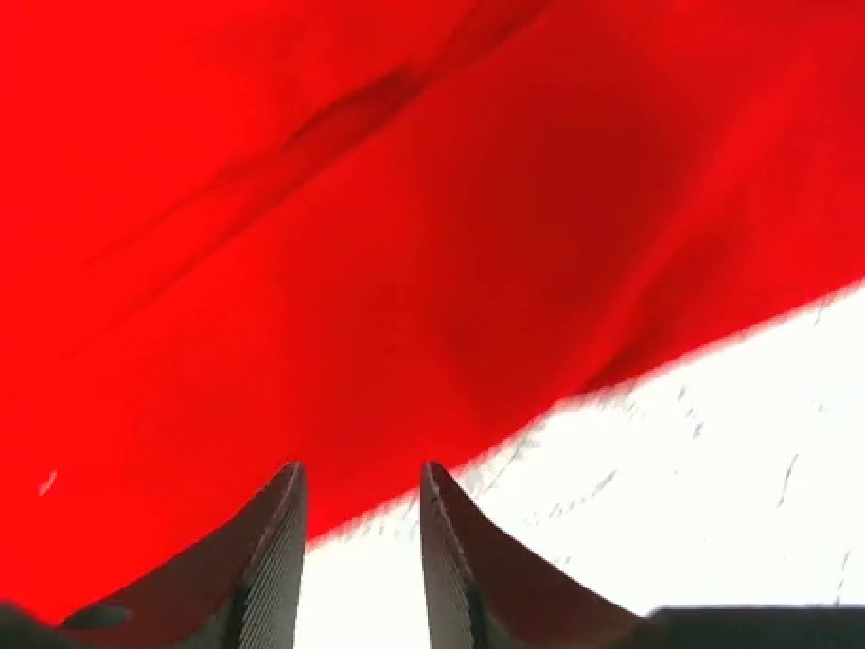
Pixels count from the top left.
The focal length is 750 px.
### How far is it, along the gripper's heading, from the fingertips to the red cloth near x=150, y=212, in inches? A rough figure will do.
Around 4 inches to go.

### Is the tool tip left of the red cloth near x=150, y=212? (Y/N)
N

